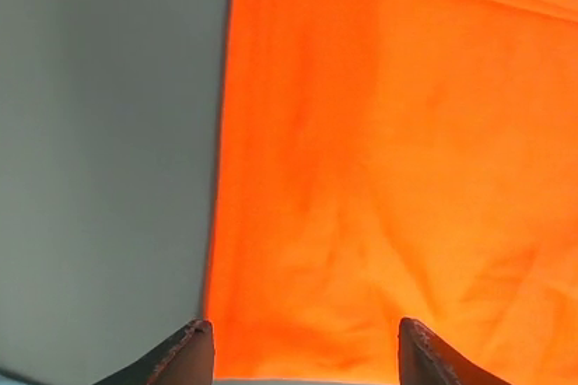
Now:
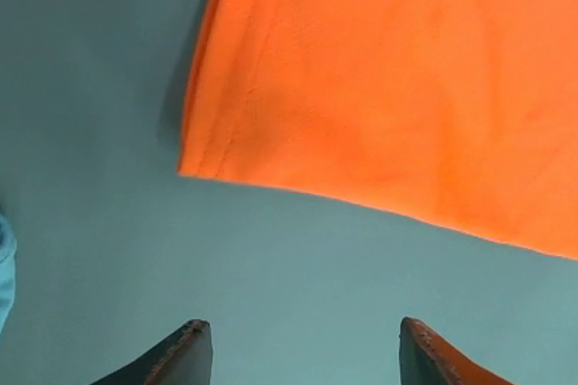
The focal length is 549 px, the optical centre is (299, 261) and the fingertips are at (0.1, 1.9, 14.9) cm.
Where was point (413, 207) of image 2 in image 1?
[382, 380]
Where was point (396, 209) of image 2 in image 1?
[370, 381]
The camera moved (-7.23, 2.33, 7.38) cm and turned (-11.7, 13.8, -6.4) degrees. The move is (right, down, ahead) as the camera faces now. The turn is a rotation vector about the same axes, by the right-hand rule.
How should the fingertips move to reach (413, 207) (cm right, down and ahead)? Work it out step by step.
In image 1: (382, 380)
Lens distortion: small
With the camera's turn undone = (382, 380) rotated by (11.7, -13.8, 6.4) degrees = (241, 266)
Disparity in x = 241 - 413 = -172 px
Pixels from centre = 241 - 299 = -58 px
Depth = (focal length × move right - pixels from centre × move ahead) / disparity = (549 × (-7.23) - (-58) × 7.38) / (-172) = (-3969.27 - (-428.04)) / (-172) = -3541.23 / (-172) = 20.6 cm
Right of the camera = (x - centre x) × depth / focal length = (413 - 299) × 20.6 / 549 = 4.3 cm
Down from the camera = (y - centre y) × depth / focal length = (207 - 261) × 20.6 / 549 = -2.0 cm
From the fingertips = (right, down, depth) - fingertips = (4.3, -2.0, 20.6) - (0.1, 1.9, 14.9) = (4.2, -3.9, 5.7) cm
Between the fingers? no
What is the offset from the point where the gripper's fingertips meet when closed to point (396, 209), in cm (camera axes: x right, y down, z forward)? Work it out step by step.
In image 1: (370, 381)
Lens distortion: small
With the camera's turn undone = (370, 381) rotated by (11.7, -13.8, 6.4) degrees = (230, 266)
Disparity in x = 230 - 396 = -166 px
Pixels from centre = 230 - 299 = -69 px
Depth = (focal length × move right - pixels from centre × move ahead) / disparity = (549 × (-7.23) - (-69) × 7.38) / (-166) = (-3969.27 - (-509.22)) / (-166) = -3460.05 / (-166) = 20.8 cm
Right of the camera = (x - centre x) × depth / focal length = (396 - 299) × 20.8 / 549 = 3.7 cm
Down from the camera = (y - centre y) × depth / focal length = (209 - 261) × 20.8 / 549 = -2.0 cm
From the fingertips = (right, down, depth) - fingertips = (3.7, -2.0, 20.8) - (0.1, 1.9, 14.9) = (3.6, -3.9, 5.9) cm
Between the fingers? no
